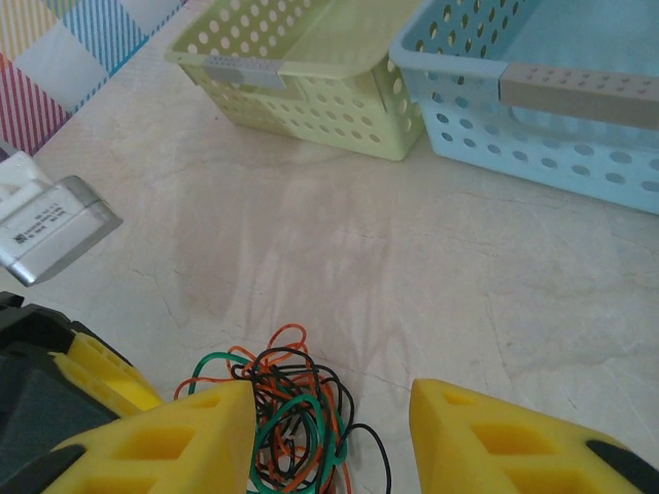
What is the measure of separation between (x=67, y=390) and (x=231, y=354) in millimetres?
98

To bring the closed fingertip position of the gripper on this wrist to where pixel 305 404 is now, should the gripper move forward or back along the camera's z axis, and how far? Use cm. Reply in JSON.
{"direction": "forward", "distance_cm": 10.5}

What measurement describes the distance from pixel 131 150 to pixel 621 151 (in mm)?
430

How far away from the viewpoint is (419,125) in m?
0.268

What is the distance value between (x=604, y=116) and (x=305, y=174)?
198 mm

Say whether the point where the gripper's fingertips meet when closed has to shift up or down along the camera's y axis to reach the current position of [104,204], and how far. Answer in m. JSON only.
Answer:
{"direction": "up", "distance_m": 0.053}

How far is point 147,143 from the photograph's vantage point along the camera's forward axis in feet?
1.400

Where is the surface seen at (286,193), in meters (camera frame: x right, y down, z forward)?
(-0.028, -0.041, 0.303)

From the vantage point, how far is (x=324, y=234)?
0.880ft

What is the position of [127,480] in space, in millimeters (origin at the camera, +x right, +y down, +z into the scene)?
(-28, 33, 57)

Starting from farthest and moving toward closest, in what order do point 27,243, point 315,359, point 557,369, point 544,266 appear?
point 315,359 > point 544,266 > point 557,369 > point 27,243

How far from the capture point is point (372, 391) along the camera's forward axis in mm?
203

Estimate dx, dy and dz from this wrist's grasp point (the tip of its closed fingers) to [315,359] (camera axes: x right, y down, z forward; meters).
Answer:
(-0.007, 0.027, 0.131)

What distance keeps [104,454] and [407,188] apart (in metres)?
0.229

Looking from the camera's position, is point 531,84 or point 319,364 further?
point 319,364

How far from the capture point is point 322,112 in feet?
0.879

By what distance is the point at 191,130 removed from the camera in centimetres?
40.6

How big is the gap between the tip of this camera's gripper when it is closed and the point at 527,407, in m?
0.123

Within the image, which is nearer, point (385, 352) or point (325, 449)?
point (325, 449)

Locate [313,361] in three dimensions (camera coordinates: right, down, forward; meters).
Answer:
(-0.006, 0.059, 0.210)

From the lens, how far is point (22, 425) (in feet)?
0.450

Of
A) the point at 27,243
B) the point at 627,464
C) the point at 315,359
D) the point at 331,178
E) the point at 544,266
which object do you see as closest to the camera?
the point at 627,464

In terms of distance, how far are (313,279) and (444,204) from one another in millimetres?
92

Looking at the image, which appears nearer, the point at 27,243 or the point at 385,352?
the point at 27,243

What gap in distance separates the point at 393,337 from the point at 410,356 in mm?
14

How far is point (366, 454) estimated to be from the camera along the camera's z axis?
0.189 m

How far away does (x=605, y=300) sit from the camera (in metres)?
0.184
